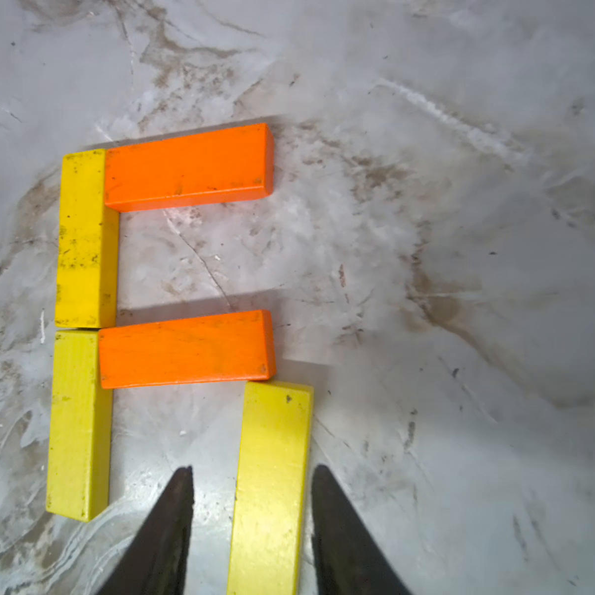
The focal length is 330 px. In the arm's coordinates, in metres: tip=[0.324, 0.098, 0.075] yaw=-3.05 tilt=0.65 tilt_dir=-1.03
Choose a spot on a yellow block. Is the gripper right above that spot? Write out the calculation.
Yellow block: at (277, 403)
Spot straight below the gripper: (289, 439)
Offset right in the image ≈ -0.005 m
Offset up in the image ≈ 0.012 m
Image right, in the arm's axes = (cos(yaw), sin(yaw)) = (cos(-3.05), sin(-3.05)) = (-0.996, -0.091)
Image up, in the arm's axes = (-sin(yaw), cos(yaw)) = (0.091, -0.996)
Move = offset right × image right + offset up × image up = -0.005 × (-0.996, -0.091) + 0.012 × (0.091, -0.996) = (0.006, -0.011) m
New position = tip + move = (0.324, 0.098) + (0.006, -0.011) = (0.330, 0.087) m
Length of the move = √(0.006² + (-0.011)²) = 0.013 m
Lined up (within 0.02 m)? 0.013 < 0.02, so yes
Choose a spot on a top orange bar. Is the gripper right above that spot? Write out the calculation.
Top orange bar: at (205, 168)
Spot straight below the gripper: (289, 439)
Offset right in the image ≈ -0.040 m
Offset up in the image ≈ 0.113 m
Image right, in the arm's axes = (cos(yaw), sin(yaw)) = (cos(-3.05), sin(-3.05)) = (-0.996, -0.091)
Image up, in the arm's axes = (-sin(yaw), cos(yaw)) = (0.091, -0.996)
Move = offset right × image right + offset up × image up = -0.040 × (-0.996, -0.091) + 0.113 × (0.091, -0.996) = (0.050, -0.109) m
New position = tip + move = (0.324, 0.098) + (0.050, -0.109) = (0.374, -0.011) m
Length of the move = √(0.050² + (-0.109)²) = 0.120 m
Lined up (within 0.02 m)? 0.120 ≥ 0.02, so no
